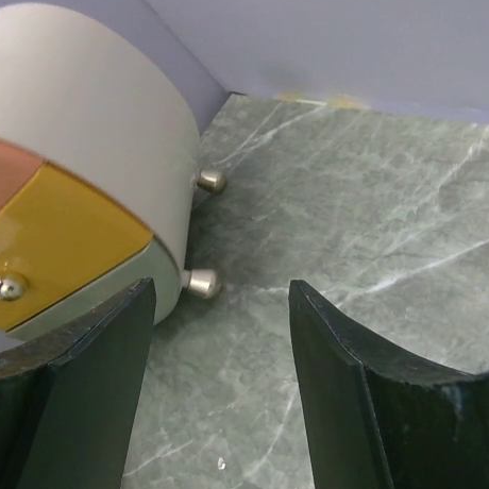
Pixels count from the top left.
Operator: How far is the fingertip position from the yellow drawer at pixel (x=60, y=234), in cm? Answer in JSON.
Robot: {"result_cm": 15.4}
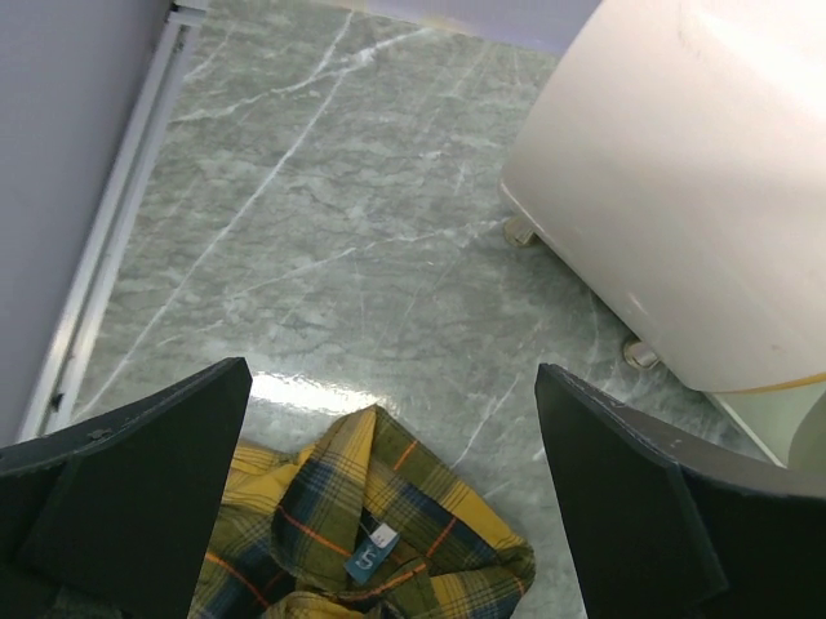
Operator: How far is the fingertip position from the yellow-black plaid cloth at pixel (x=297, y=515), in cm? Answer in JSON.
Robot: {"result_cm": 17.3}
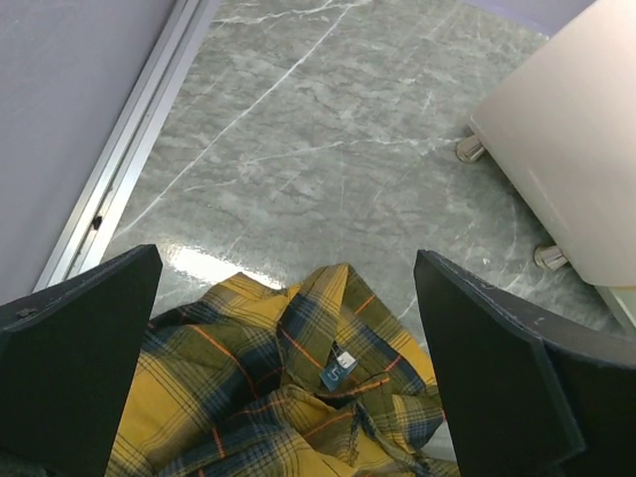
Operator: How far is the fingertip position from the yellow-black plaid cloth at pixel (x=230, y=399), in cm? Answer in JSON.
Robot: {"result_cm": 19.9}
